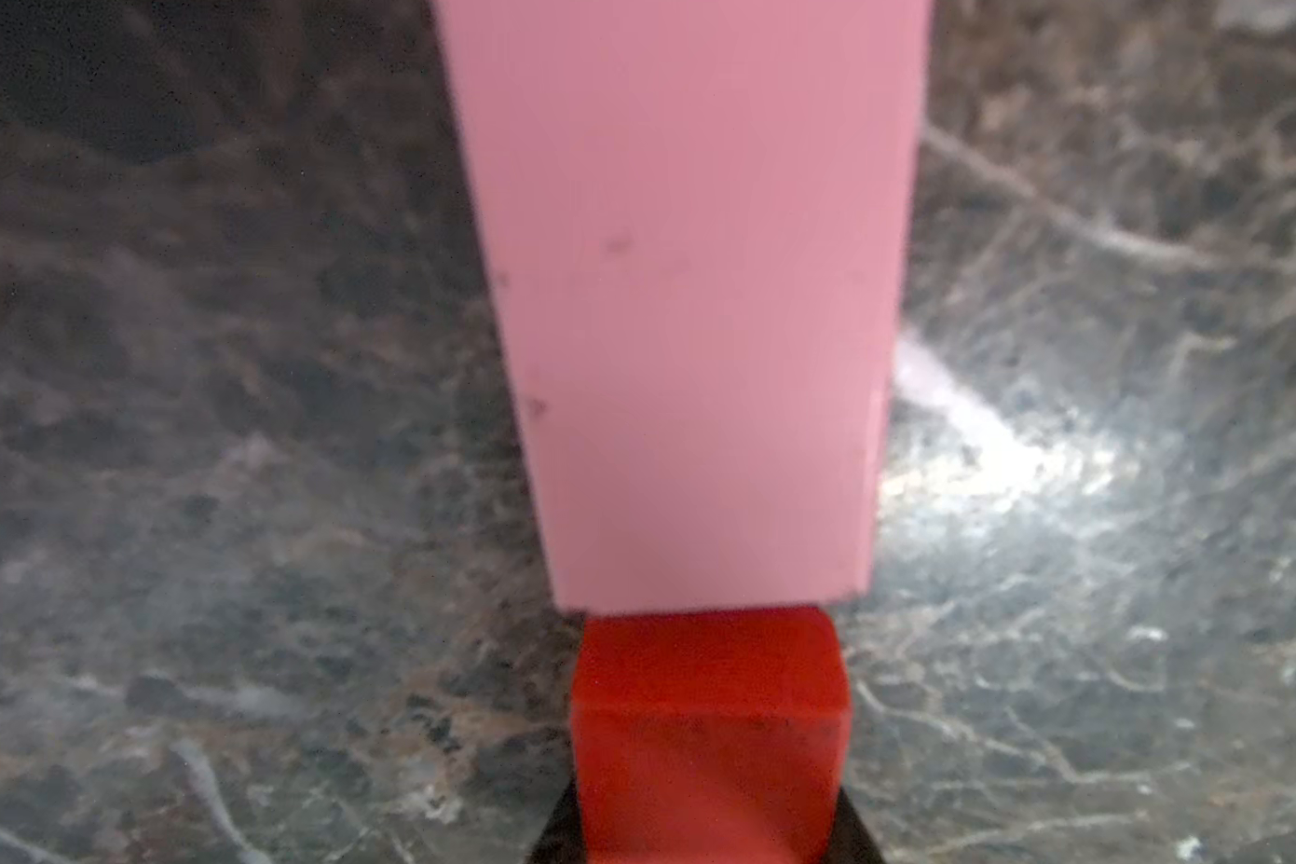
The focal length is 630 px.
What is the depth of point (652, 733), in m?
0.06
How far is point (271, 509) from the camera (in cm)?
6.9
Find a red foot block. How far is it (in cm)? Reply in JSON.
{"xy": [740, 737], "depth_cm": 6.5}
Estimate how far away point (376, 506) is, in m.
0.07
